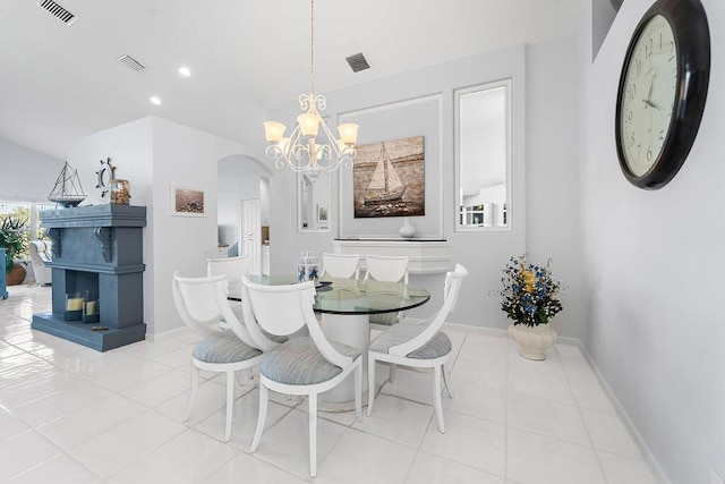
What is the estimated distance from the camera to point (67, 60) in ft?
13.4

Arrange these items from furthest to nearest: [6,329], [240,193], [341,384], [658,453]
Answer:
[240,193]
[6,329]
[341,384]
[658,453]

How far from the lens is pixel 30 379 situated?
2.43 meters

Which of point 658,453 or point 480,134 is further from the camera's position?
point 480,134

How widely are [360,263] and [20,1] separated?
4683 mm

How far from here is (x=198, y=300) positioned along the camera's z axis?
1.82 metres

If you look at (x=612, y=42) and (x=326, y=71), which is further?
(x=326, y=71)

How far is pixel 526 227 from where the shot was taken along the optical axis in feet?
10.9

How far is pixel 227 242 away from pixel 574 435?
8676 millimetres

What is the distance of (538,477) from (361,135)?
3923mm

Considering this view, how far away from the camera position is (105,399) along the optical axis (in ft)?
7.03

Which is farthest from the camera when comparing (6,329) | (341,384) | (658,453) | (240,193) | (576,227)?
(240,193)

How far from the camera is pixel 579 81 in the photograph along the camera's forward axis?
3.04 meters

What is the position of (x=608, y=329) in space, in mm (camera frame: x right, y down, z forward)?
(1805, 639, 2215)

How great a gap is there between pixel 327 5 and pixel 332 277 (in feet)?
9.11

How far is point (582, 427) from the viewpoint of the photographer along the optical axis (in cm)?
180

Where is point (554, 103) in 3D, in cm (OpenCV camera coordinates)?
(203, -146, 320)

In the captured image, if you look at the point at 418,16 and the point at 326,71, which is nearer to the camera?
the point at 418,16

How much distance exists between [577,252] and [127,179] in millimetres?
4973

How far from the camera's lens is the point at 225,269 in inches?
121

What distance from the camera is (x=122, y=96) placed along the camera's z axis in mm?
4758

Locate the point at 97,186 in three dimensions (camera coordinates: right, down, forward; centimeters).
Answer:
(-314, -66, 359)

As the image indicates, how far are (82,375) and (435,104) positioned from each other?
4491 mm
